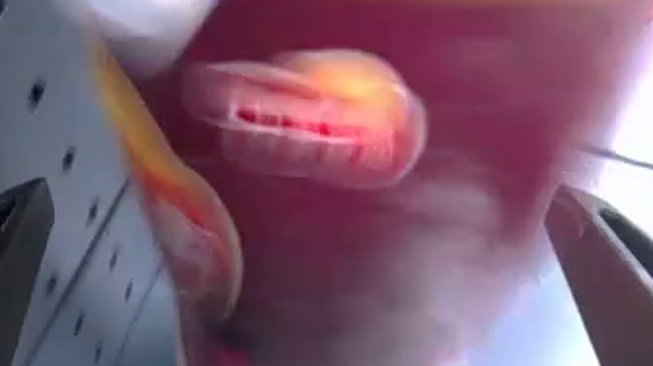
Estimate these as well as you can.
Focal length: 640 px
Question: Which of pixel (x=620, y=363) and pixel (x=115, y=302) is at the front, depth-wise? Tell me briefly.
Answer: Pixel (x=620, y=363), I think.

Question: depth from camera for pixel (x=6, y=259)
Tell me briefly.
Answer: The camera is 0.096 meters from pixel (x=6, y=259).

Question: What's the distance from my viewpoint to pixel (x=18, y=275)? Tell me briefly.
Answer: Estimated at 0.101 meters.

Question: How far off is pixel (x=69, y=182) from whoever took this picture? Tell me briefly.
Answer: Depth: 0.145 meters.

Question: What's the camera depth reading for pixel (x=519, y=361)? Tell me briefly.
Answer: It's about 0.231 meters away.

